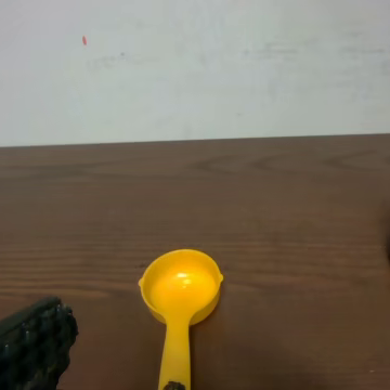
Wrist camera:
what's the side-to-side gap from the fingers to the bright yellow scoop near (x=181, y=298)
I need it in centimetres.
Left 5.0 centimetres.

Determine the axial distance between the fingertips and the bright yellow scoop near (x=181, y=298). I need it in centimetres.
15.8 centimetres.

